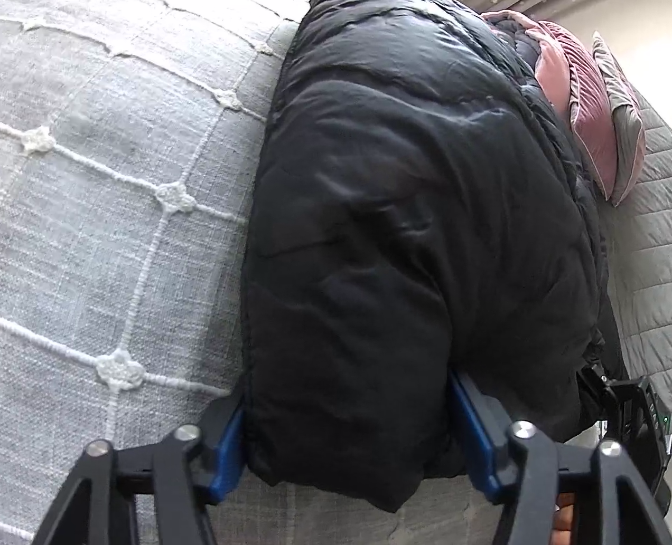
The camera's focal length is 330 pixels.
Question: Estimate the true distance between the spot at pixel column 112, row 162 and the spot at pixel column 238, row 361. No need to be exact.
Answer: ~10 cm

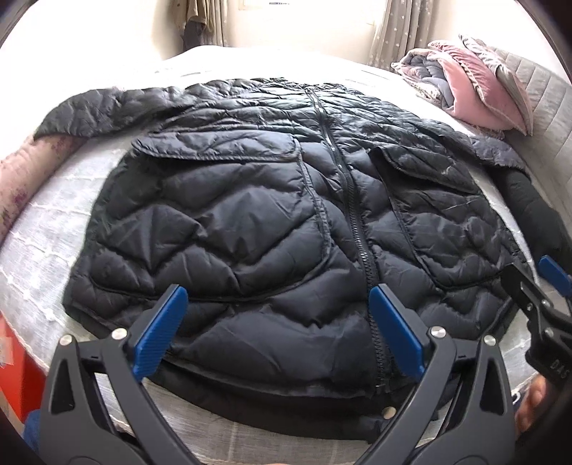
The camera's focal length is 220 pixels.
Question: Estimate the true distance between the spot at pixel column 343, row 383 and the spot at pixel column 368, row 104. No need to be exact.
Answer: ~48 cm

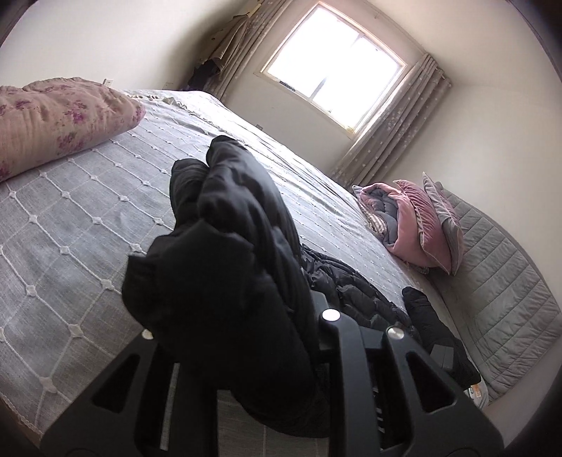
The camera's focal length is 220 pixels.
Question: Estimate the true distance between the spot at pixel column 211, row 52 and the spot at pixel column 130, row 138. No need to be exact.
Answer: ~180 cm

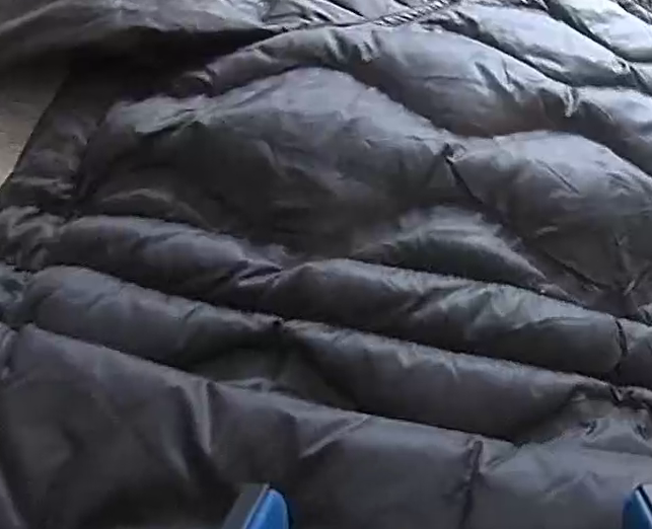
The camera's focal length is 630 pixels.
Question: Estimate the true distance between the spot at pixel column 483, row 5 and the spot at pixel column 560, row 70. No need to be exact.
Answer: ~6 cm

